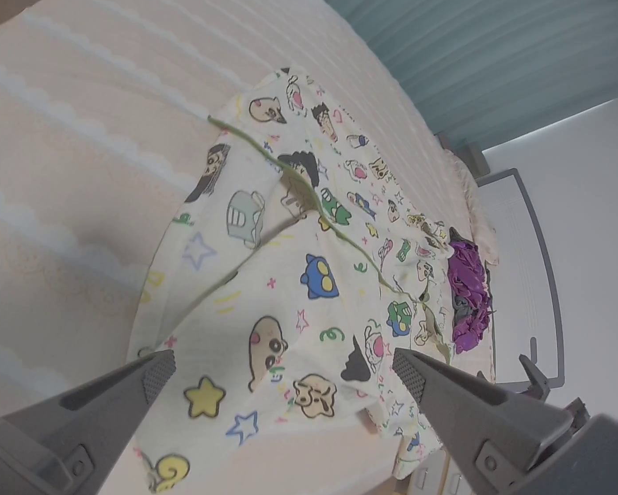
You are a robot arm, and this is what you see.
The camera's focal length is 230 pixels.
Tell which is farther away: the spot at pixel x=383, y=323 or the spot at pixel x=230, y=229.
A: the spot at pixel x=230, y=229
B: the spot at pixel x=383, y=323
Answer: B: the spot at pixel x=383, y=323
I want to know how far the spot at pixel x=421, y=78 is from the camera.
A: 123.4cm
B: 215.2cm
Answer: A: 123.4cm
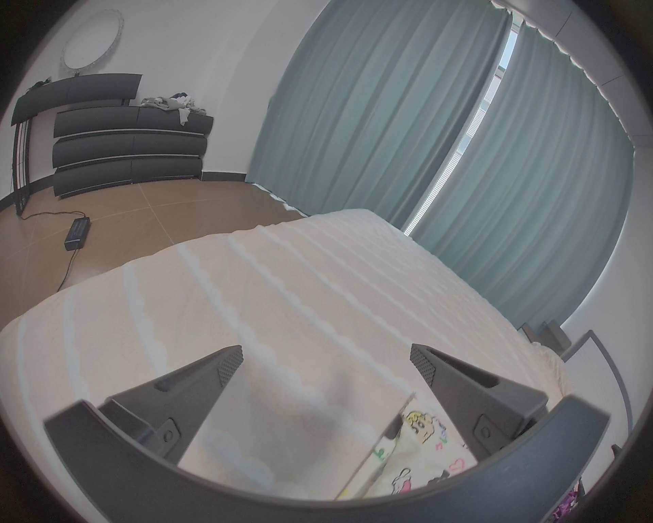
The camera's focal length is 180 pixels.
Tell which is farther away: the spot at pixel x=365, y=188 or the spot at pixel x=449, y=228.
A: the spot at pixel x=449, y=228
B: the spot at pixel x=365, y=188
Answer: B: the spot at pixel x=365, y=188
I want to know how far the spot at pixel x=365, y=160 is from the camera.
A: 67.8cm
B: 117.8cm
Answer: B: 117.8cm
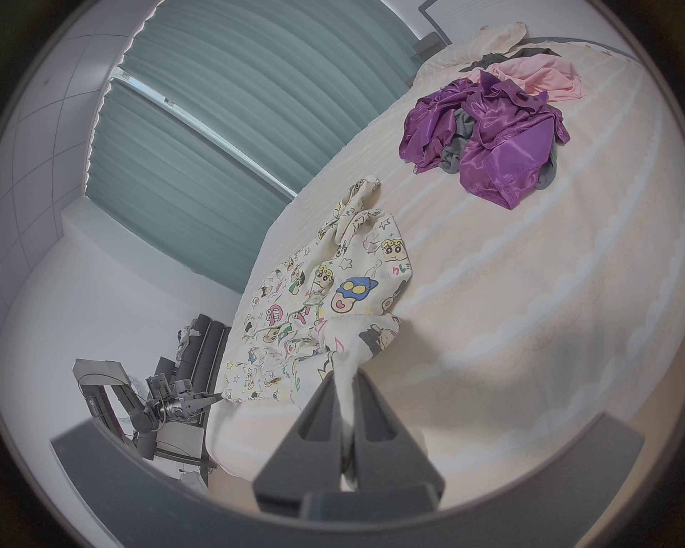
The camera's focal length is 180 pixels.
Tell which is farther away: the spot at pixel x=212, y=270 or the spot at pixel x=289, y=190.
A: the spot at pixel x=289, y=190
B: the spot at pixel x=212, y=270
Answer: B: the spot at pixel x=212, y=270
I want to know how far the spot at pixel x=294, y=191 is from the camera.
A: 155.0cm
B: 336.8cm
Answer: A: 155.0cm
